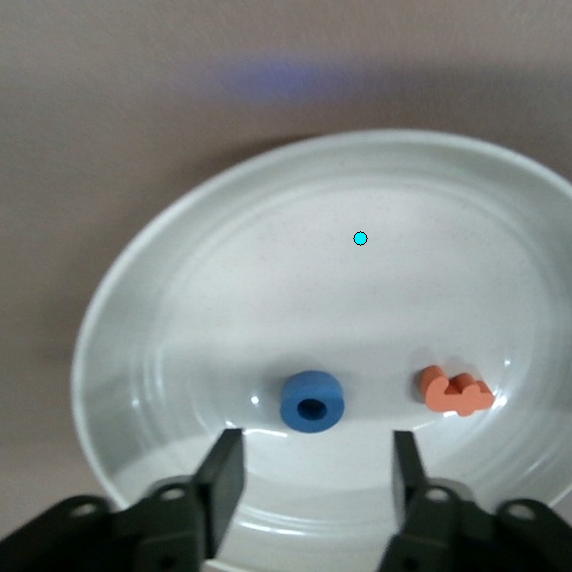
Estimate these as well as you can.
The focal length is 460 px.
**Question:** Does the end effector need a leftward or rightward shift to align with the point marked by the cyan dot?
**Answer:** right

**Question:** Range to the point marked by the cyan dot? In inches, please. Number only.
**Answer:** 6.1

